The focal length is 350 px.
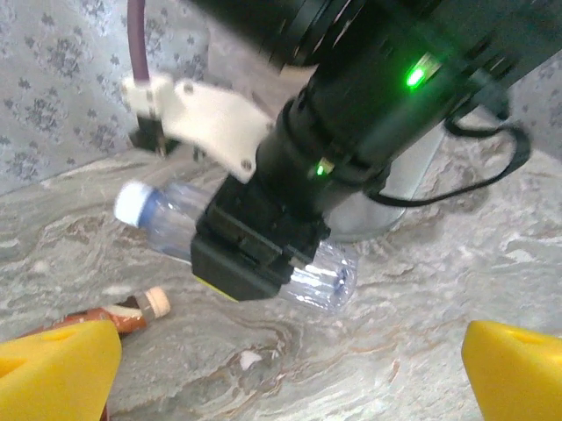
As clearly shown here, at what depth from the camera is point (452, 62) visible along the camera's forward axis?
10.7 cm

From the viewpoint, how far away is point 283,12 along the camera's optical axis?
4.75 inches

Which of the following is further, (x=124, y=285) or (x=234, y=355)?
(x=124, y=285)

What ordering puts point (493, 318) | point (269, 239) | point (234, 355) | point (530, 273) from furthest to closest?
point (530, 273) > point (493, 318) > point (234, 355) > point (269, 239)

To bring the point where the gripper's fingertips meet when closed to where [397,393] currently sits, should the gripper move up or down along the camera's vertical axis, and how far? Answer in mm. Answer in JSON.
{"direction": "down", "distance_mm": 143}

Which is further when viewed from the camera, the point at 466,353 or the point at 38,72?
the point at 38,72

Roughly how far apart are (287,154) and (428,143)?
0.867ft

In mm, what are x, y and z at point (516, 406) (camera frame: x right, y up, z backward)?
(49, -41, -72)

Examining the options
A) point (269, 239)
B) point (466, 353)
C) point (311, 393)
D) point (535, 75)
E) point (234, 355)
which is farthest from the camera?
point (535, 75)

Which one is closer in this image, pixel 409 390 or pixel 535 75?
pixel 409 390

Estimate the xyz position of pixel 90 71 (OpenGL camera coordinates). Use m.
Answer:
(-0.270, 0.194, -0.474)

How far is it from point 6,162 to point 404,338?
0.57 metres

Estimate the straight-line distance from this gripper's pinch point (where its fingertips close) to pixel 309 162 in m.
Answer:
0.09

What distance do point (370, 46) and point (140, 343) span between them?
1.193ft

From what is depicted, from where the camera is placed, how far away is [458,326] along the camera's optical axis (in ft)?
1.24

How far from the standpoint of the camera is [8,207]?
0.49 m

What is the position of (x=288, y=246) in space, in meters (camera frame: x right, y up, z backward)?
(0.002, -0.018, -0.181)

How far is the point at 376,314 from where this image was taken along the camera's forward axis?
1.270 feet

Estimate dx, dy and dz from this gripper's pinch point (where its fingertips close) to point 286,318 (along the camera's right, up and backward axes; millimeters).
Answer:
(0, -85, -291)

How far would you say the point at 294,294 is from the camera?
0.874 ft

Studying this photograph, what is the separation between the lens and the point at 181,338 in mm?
367

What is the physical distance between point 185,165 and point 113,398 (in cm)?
33.8

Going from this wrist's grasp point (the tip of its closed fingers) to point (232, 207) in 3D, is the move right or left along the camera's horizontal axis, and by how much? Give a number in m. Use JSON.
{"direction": "left", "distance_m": 0.028}

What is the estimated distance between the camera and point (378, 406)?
326mm

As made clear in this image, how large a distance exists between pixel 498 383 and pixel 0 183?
0.63 m

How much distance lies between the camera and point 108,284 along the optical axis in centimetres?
41.0

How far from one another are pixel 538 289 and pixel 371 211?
0.725 ft
